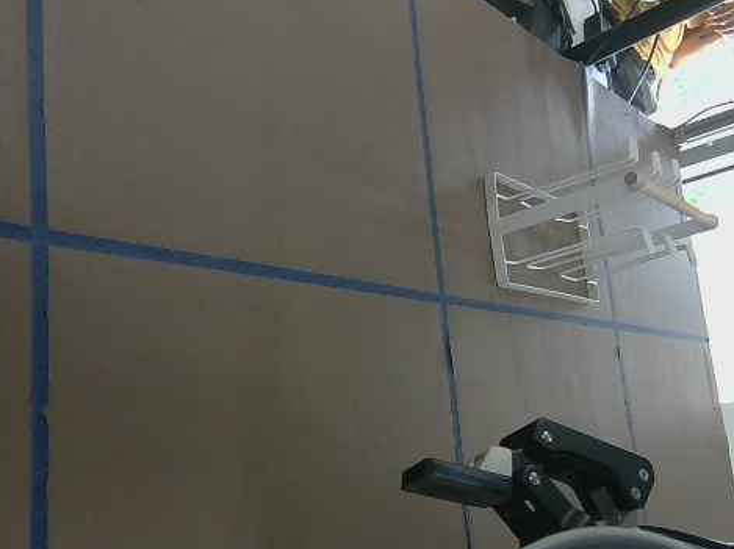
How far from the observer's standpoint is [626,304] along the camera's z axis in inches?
41.65

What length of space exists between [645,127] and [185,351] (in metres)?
1.05

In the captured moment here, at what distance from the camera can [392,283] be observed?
66.7 cm

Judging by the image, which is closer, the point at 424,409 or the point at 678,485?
the point at 424,409

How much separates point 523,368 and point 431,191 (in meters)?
0.23

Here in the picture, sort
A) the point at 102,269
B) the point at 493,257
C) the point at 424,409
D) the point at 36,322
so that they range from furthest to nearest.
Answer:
1. the point at 493,257
2. the point at 424,409
3. the point at 102,269
4. the point at 36,322

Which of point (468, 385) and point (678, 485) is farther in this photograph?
point (678, 485)

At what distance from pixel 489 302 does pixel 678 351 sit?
55.5 cm

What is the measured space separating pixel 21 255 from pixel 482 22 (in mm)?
670

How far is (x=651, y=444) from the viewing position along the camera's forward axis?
101.4cm

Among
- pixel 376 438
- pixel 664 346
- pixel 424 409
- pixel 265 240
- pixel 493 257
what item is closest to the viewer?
pixel 265 240

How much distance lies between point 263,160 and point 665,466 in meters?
0.78

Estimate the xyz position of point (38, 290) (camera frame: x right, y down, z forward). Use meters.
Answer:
(-0.190, 0.009, 0.426)

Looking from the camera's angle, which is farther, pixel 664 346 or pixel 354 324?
pixel 664 346

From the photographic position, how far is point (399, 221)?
2.284 ft

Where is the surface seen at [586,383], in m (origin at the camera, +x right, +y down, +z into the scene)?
(0.276, 0.138, 0.905)

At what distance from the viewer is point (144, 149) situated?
1.651 ft

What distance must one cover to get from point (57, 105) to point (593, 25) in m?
1.21

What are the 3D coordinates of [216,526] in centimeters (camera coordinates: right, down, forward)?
(-9.9, 16.6, 47.4)

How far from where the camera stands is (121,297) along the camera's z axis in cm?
46.3

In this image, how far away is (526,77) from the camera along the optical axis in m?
0.97

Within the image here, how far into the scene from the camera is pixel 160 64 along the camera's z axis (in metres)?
0.53

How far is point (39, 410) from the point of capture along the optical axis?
0.41m
